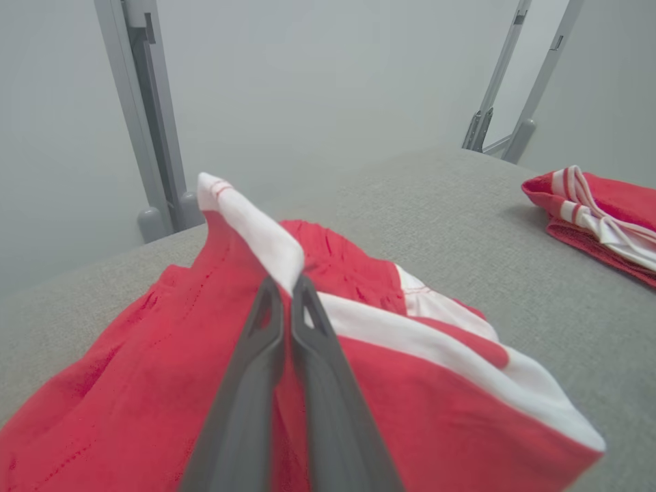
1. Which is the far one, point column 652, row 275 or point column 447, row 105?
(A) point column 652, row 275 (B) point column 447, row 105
(B)
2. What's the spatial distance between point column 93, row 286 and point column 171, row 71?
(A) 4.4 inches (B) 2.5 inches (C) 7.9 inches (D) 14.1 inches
(D)
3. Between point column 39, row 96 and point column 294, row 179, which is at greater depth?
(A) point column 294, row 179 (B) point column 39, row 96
(A)
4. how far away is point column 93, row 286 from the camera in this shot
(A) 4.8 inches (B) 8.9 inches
(B)
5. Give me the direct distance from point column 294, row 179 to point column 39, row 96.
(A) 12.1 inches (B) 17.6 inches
(B)
